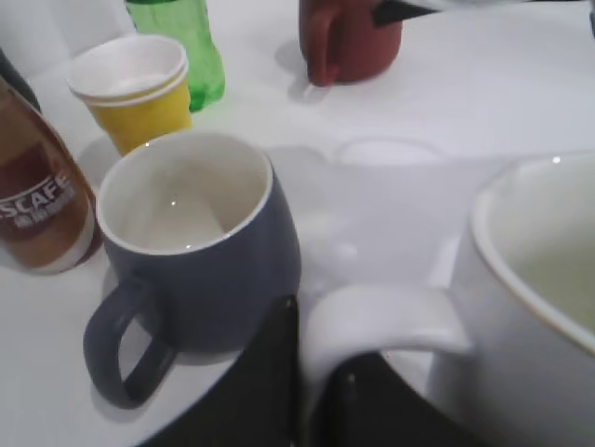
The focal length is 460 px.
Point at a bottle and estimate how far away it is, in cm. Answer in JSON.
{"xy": [177, 19], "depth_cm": 33.7}
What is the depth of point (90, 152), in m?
0.361
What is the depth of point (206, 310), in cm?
19.6
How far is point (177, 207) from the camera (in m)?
0.247
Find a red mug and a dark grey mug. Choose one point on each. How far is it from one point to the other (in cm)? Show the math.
Red mug: pixel (346, 48), depth ≈ 36.6 cm
Dark grey mug: pixel (195, 218), depth ≈ 25.6 cm
Difference across the image ≈ 16.3 cm
Depth difference = 36.6 − 25.6 = 11.0 cm
Distance = √(difference across the image² + depth difference²) = √(16.3² + 11.0²) = 19.7 cm
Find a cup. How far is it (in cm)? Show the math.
Pixel: (135, 102)
Edges: (89, 109), (188, 67)
Size in pixels = √((188 − 89)² + (109 − 67)²) = 108 px
Physical size ≈ 6.4 cm
Depth = focal length × physical size ÷ size in pixels = 460 × 6.4 ÷ 108 = 27.3 cm
